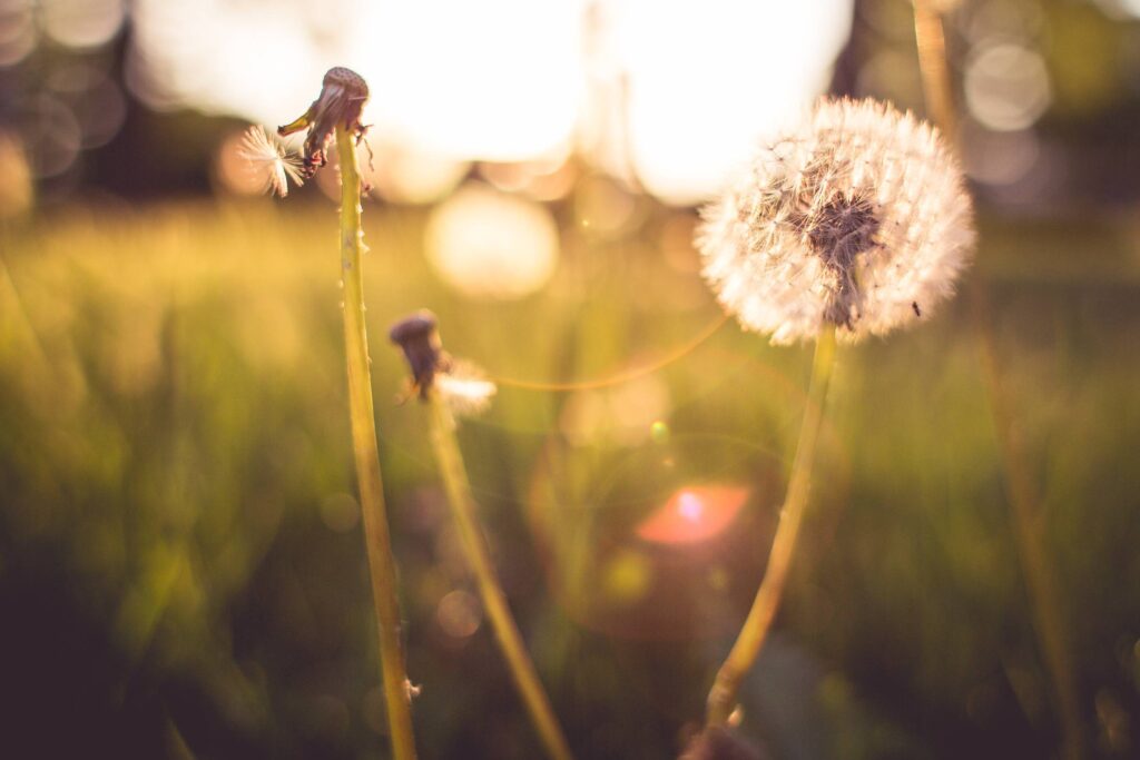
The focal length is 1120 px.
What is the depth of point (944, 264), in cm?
18.7
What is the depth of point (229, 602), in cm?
25.9
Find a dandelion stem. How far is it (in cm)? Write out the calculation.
Pixel: (780, 543)
Edges: (723, 724), (833, 328)
Apparent span = sqrt((833 - 723)^2 + (724 - 328)^2) = 411 px
True span ≈ 6.0 cm
Distance from the camera = focal length * true span / apparent span = 1120 * 6.0 / 411 = 16.4 cm
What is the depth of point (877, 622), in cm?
26.3
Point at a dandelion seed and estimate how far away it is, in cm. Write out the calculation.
Pixel: (841, 227)
Edges: (713, 286), (961, 173)
Apparent span = sqrt((961 - 713)^2 + (286 - 173)^2) = 273 px
True span ≈ 4.7 cm
Distance from the camera = focal length * true span / apparent span = 1120 * 4.7 / 273 = 19.3 cm
